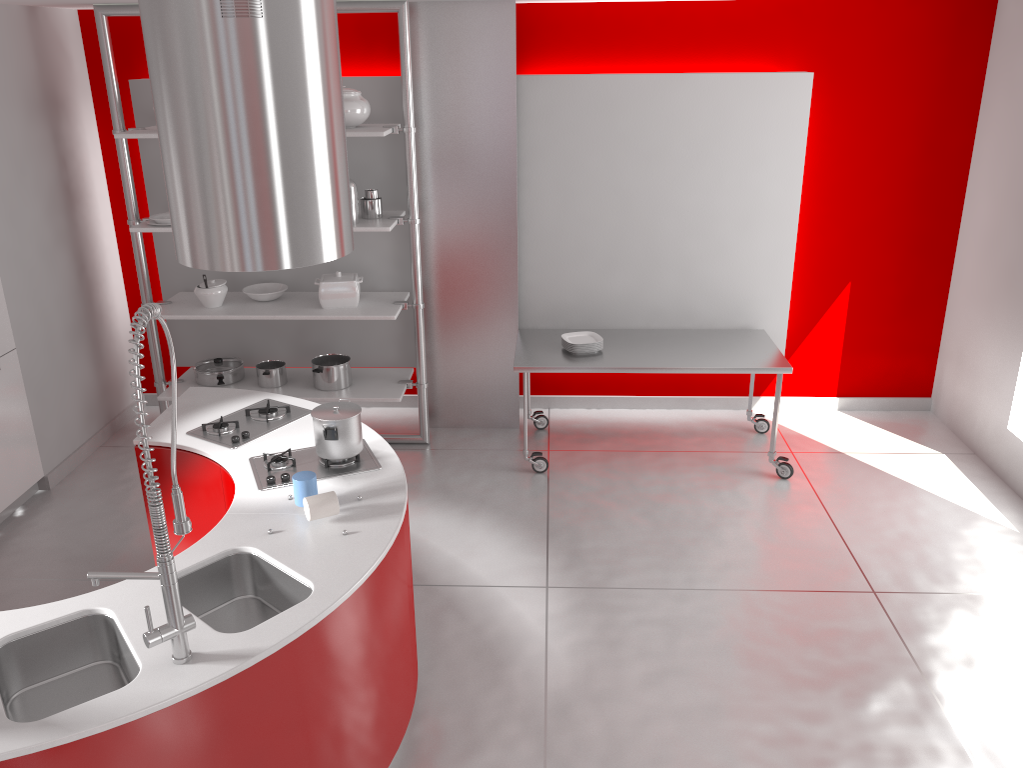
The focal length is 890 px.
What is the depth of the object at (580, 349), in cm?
524.0
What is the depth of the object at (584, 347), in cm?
523.2
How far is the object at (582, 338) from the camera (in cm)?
522.1
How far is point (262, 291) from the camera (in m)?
5.402
